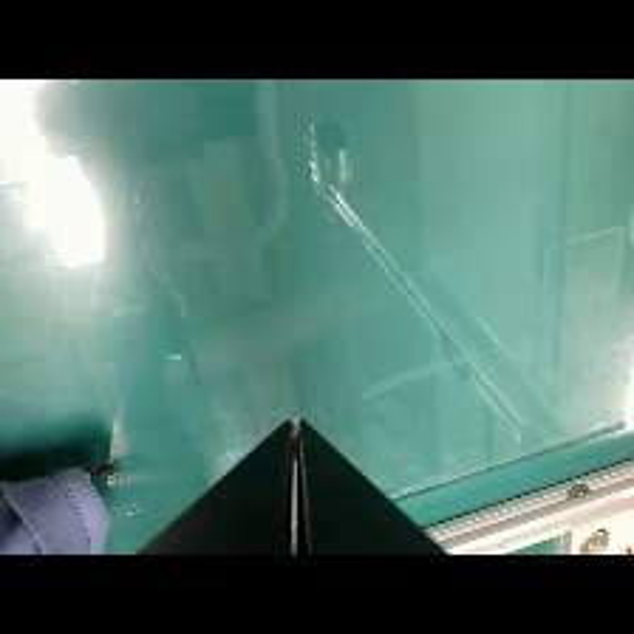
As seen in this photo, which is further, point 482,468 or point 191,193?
point 482,468

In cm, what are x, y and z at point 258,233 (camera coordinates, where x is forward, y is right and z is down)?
(27.3, -1.5, -3.8)

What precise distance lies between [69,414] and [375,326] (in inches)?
5.55

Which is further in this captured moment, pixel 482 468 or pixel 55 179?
pixel 482 468

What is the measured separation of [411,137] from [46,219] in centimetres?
14.3

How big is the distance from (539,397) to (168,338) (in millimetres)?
195

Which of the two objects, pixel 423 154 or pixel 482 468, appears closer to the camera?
pixel 423 154

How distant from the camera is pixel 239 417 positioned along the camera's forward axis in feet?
1.044

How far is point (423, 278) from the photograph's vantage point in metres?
0.300

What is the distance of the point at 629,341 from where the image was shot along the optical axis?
1.137 ft

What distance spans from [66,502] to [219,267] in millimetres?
116

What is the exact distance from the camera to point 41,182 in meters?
0.245

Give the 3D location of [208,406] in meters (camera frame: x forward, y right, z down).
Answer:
(0.310, -0.040, 0.036)

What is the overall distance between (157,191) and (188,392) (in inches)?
3.70

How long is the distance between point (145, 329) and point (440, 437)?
0.164m

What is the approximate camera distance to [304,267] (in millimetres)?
285

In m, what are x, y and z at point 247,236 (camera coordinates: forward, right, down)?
(0.272, -0.019, -0.037)

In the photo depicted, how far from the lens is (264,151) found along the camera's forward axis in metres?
0.256

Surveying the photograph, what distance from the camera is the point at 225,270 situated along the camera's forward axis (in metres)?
0.278

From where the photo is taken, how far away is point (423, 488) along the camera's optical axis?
0.371 metres

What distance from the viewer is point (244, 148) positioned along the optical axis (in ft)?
0.833
